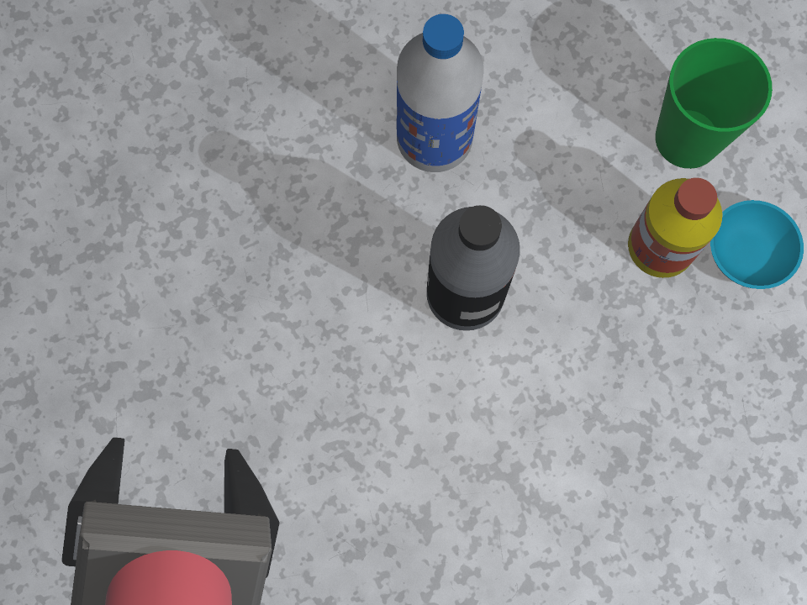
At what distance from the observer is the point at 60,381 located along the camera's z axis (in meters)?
0.94

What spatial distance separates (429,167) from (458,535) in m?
0.32

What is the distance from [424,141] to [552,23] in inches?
7.83

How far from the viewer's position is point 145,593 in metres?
0.48

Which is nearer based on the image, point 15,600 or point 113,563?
point 113,563

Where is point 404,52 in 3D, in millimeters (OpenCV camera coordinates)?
(1, -194, 873)

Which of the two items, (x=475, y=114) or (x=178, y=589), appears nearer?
(x=178, y=589)

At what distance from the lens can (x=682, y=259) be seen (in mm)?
920

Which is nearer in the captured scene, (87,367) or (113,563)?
(113,563)

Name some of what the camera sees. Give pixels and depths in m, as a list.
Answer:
- cup (713,98): 0.982 m
- bottle (438,95): 0.861 m

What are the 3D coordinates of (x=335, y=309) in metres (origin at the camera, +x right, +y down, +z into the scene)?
(-0.058, 0.006, 0.962)

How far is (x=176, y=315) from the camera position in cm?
95.9

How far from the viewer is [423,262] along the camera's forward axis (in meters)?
0.97

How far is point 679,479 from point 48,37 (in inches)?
26.77

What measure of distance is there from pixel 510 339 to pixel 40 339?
15.63 inches

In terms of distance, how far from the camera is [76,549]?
0.54 m

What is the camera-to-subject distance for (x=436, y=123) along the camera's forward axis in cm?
89.5

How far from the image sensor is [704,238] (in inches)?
34.93
